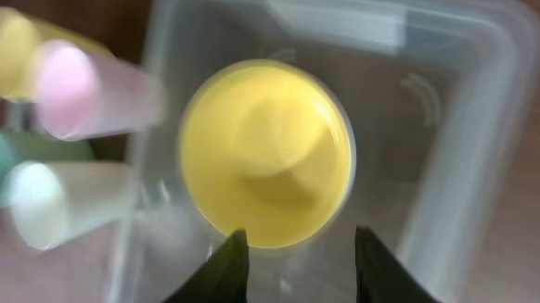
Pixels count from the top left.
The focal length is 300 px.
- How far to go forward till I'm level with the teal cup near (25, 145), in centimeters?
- 18.0 cm.
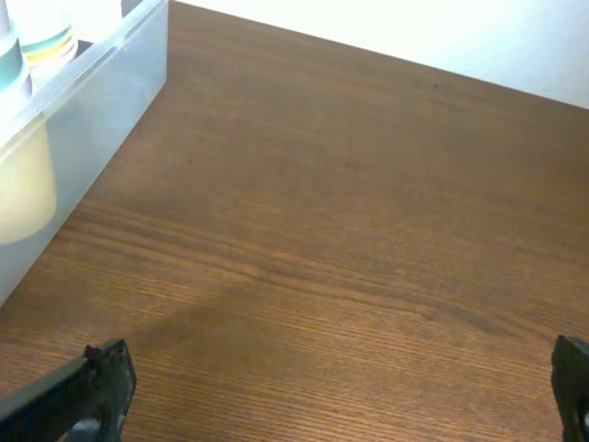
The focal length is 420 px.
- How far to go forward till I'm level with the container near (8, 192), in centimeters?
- 11.0 cm.
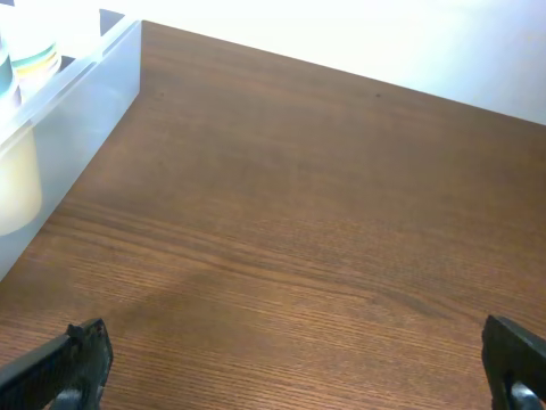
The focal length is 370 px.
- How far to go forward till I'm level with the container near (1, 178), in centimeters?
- 11.1 cm.
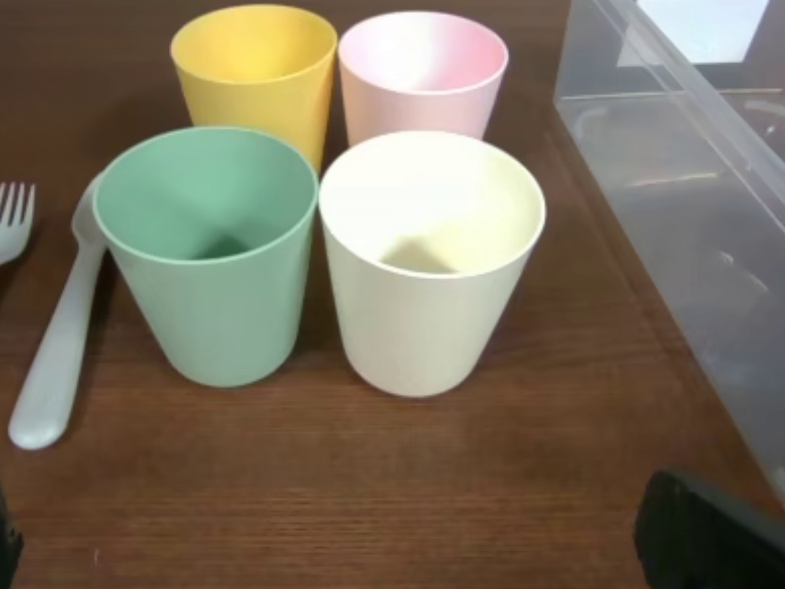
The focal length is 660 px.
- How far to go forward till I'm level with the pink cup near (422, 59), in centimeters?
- 27.5 cm.
